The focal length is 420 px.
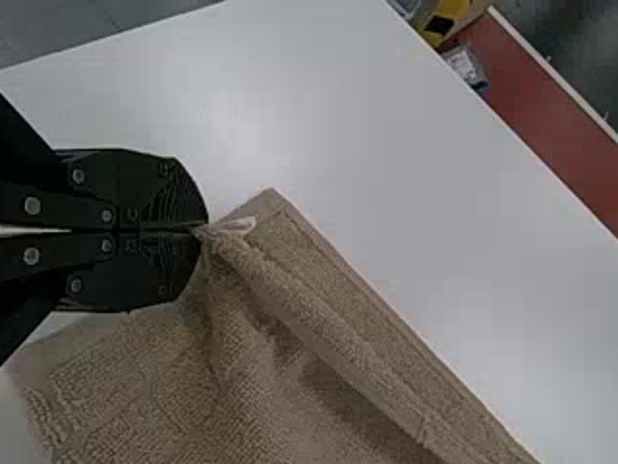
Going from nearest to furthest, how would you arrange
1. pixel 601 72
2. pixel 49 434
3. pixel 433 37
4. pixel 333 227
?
pixel 49 434 < pixel 333 227 < pixel 433 37 < pixel 601 72

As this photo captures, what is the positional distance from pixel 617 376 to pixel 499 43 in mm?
2521

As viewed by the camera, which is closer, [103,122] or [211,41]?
[103,122]

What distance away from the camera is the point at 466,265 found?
30.4 centimetres

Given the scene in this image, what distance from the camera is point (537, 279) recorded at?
32.8 centimetres

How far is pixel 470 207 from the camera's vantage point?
33.4 centimetres

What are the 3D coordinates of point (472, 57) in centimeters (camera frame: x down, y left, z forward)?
(-78.1, -72.8, 180.1)

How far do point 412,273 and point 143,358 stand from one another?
0.559ft

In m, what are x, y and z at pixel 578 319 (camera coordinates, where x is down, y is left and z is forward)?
(0.073, -0.222, 0.325)

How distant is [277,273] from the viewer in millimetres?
235

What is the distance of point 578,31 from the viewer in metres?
2.976

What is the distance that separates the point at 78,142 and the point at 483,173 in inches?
12.09

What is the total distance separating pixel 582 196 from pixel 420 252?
2.111 metres

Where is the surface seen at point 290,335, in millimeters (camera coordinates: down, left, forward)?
(56, 10, 230)

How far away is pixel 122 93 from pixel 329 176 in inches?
5.40

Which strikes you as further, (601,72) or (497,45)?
(601,72)

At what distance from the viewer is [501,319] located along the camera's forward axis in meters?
0.293

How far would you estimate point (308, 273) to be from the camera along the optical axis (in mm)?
250

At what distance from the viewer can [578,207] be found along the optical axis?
1.304ft

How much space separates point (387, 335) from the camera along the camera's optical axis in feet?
0.823

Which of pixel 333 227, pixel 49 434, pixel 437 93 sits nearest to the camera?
pixel 49 434

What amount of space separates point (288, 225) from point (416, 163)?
0.435 ft

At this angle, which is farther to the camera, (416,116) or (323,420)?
(416,116)
